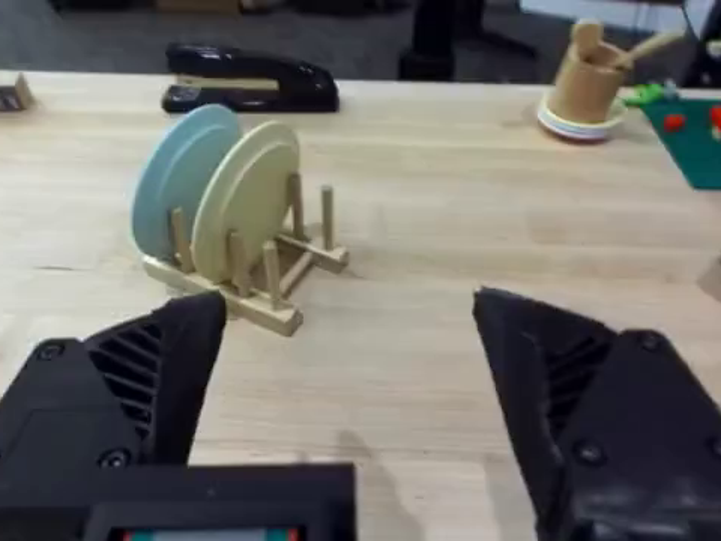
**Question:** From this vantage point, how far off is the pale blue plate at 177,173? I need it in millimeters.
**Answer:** About 339 mm.

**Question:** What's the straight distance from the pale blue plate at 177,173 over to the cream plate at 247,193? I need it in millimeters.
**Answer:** About 47 mm.

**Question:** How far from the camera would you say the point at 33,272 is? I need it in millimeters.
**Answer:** About 405 mm.

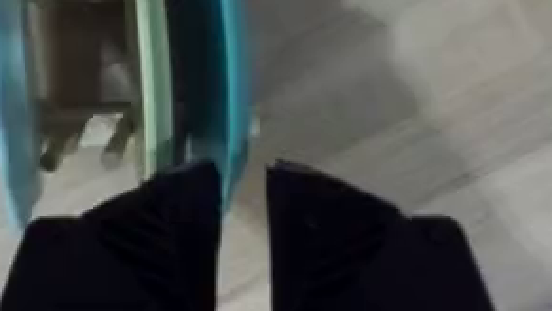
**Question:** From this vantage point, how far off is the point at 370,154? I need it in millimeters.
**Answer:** About 351 mm.

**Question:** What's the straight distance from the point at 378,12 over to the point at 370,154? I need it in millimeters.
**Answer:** About 71 mm.

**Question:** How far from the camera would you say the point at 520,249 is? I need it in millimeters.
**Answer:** About 375 mm.

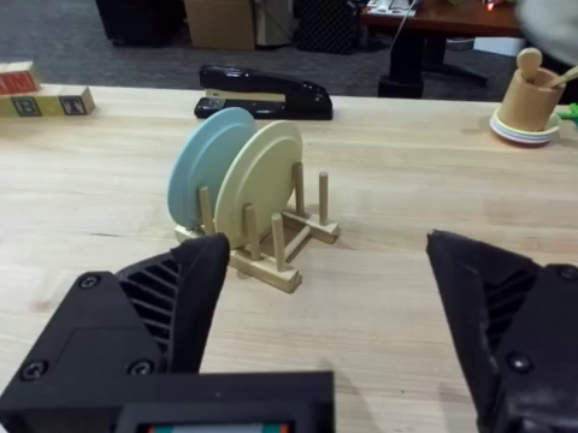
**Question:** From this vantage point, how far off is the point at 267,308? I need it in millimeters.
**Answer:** About 355 mm.

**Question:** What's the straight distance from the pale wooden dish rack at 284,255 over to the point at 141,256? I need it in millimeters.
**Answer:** About 138 mm.

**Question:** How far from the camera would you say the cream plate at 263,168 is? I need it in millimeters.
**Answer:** About 338 mm.

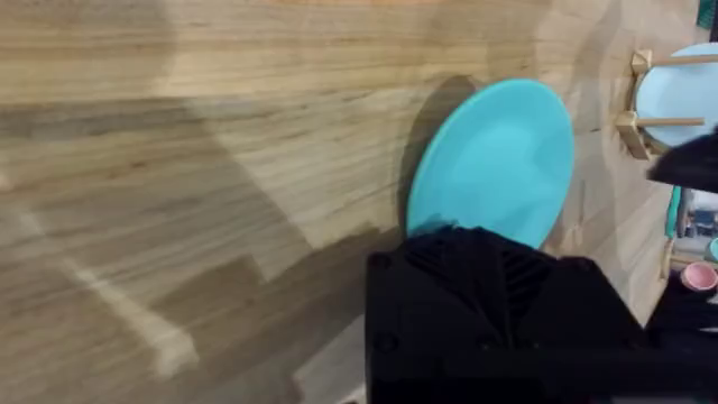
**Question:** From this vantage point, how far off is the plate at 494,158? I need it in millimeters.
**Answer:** About 215 mm.

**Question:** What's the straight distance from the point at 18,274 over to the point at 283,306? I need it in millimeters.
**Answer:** About 78 mm.

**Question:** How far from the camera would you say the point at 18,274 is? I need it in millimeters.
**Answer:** About 92 mm.

